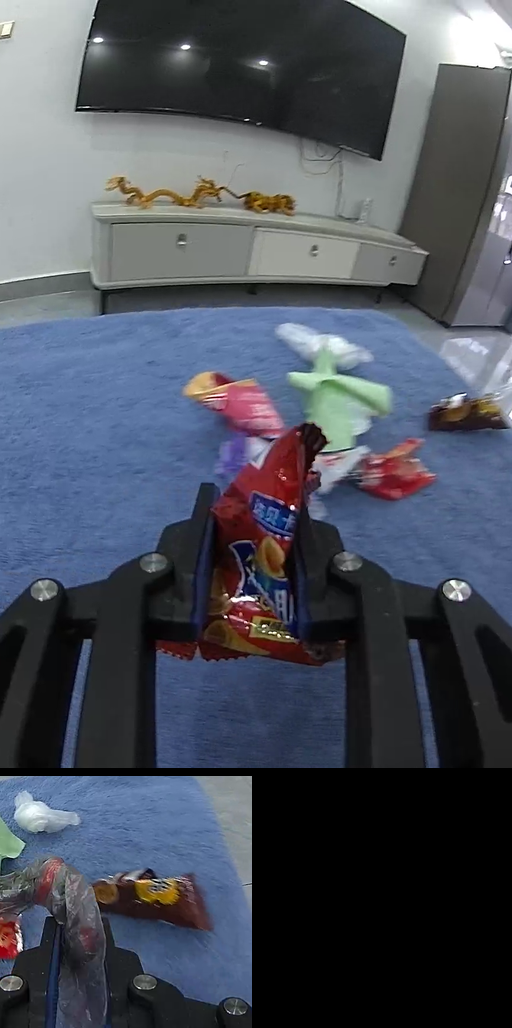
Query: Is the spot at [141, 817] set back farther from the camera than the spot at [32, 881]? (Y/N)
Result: Y
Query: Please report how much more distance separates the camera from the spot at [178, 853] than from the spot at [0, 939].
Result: The spot at [178, 853] is 59 millimeters farther back.
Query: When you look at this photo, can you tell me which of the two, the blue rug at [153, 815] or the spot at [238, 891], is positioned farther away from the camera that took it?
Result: That's the blue rug at [153, 815].
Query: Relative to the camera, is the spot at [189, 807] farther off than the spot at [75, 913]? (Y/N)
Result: Y
